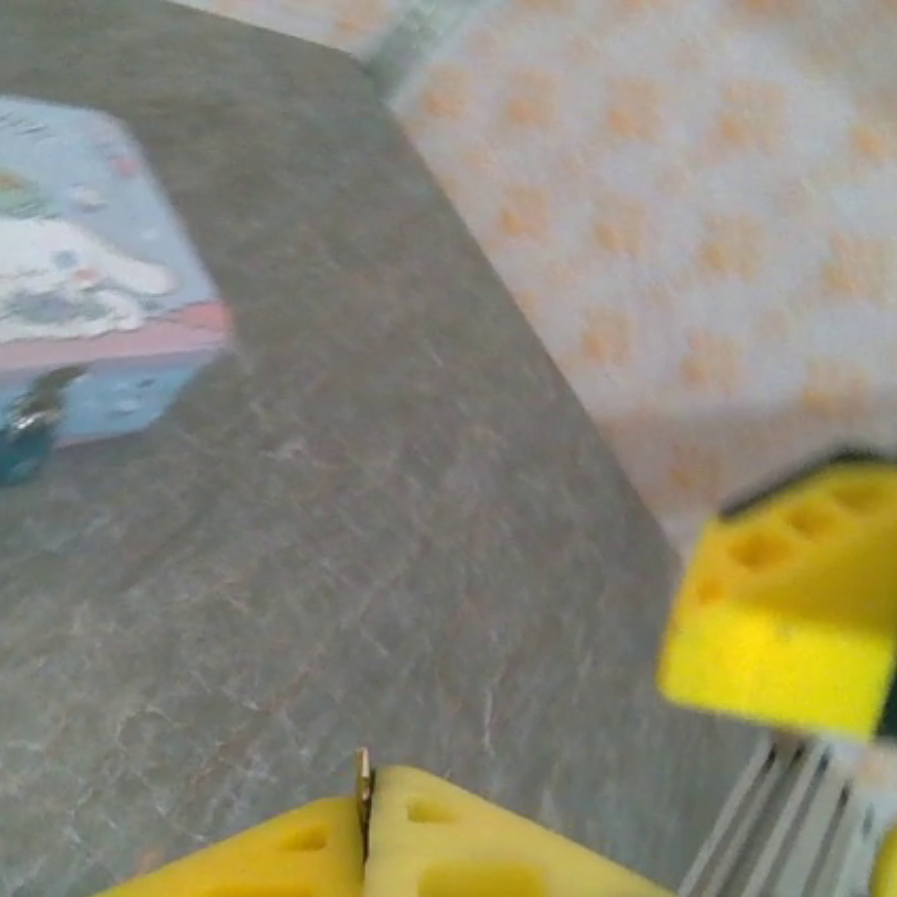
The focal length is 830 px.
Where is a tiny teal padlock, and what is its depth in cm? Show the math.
Pixel: (20, 448)
Edges: (11, 412), (54, 440)
Size in the image = √((54 - 11)² + (440 - 412)²) = 51 px
Physical size ≈ 2.0 cm
Depth = focal length · physical size / size in the image = 830 · 2.0 / 51 = 32.5 cm
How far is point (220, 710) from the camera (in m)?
0.35
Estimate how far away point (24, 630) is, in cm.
31.7
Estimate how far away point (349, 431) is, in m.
0.50
